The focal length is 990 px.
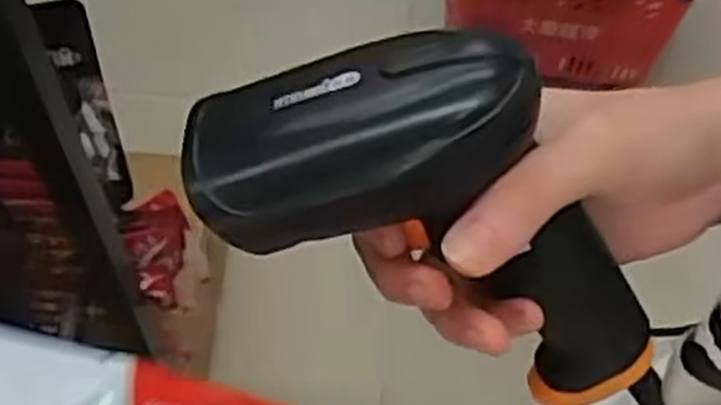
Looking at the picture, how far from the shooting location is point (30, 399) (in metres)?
0.237

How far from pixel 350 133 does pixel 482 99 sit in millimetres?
37

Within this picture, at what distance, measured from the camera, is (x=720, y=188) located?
0.327 meters

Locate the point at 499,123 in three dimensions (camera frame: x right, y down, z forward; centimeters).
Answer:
(3.7, -2.1, 26.3)

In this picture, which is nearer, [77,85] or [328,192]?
[328,192]

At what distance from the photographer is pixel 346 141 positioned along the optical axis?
0.890ft

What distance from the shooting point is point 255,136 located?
28.0cm

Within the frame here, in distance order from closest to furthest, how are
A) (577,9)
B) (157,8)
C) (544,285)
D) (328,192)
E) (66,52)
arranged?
(328,192) < (544,285) < (66,52) < (577,9) < (157,8)

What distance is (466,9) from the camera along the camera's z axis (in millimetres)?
1583

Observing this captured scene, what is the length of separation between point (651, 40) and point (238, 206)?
1.437 metres

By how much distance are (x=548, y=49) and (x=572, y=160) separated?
1.427 metres

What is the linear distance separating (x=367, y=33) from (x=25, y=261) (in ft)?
4.756

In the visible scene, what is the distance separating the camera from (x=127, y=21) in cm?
209.3

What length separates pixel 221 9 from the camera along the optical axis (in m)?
2.093

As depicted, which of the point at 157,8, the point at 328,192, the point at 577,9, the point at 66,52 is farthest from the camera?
the point at 157,8

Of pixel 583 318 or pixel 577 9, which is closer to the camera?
pixel 583 318

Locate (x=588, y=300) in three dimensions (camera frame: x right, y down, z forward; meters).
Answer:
(0.076, 0.033, 0.327)

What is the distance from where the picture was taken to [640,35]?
1583 millimetres

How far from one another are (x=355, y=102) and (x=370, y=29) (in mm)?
2029

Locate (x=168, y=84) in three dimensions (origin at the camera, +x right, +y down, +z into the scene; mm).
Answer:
(-419, -259, 2179)

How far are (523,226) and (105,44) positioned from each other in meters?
1.955

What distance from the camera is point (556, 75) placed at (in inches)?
68.77
